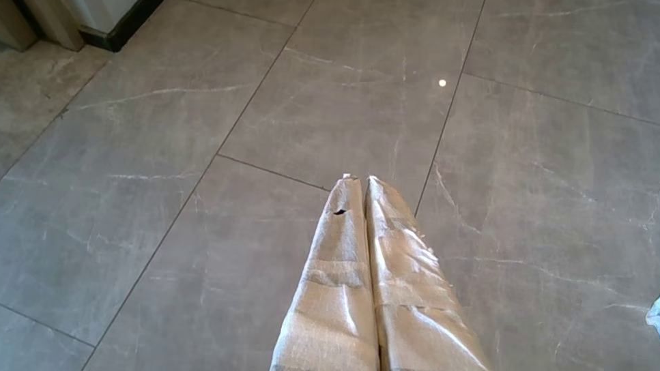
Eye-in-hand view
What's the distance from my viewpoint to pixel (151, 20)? 113.6 cm
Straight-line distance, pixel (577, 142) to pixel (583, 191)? 12.2 cm
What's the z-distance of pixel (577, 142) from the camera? 93.4 cm
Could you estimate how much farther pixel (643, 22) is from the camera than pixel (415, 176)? 27.5 cm
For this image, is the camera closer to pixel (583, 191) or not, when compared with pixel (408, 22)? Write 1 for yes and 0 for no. 1
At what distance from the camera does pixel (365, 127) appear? 94.9 cm
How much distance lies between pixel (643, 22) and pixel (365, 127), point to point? 79.9 cm
